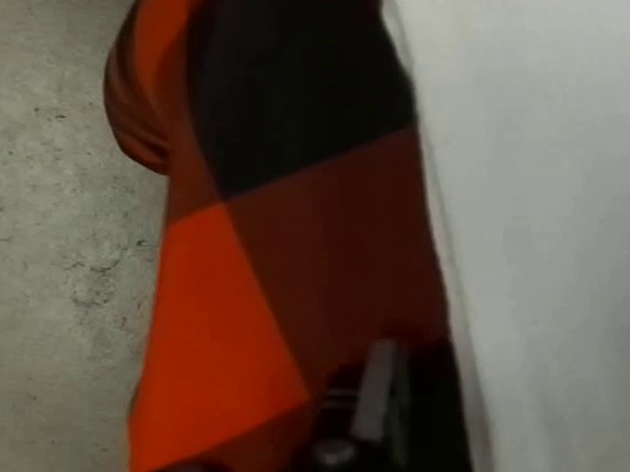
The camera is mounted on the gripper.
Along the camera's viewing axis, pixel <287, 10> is sixteen centimetres out.
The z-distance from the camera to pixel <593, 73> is fifteen centimetres.
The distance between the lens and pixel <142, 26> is twenty-two centimetres.
